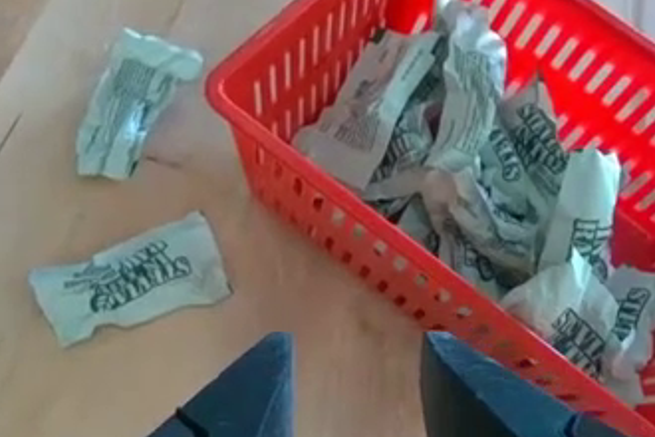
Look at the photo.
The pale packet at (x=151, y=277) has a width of 2.4 centimeters.
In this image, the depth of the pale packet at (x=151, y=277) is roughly 19.3 centimeters.
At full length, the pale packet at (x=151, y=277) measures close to 5.4 centimeters.
